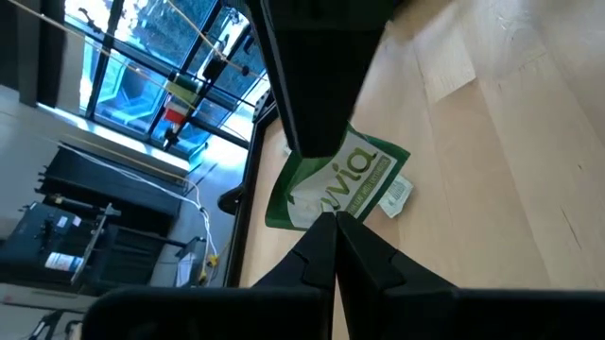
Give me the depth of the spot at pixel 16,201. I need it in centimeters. Looks like 308.6 centimeters.
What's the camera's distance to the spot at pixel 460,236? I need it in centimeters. 21.6 centimeters, roughly.
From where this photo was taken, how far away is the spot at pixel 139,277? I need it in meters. 3.060 meters from the camera.
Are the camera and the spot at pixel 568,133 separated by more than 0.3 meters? no
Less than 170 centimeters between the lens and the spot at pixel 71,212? no
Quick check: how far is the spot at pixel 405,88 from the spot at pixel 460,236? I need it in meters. About 0.175 meters apart.
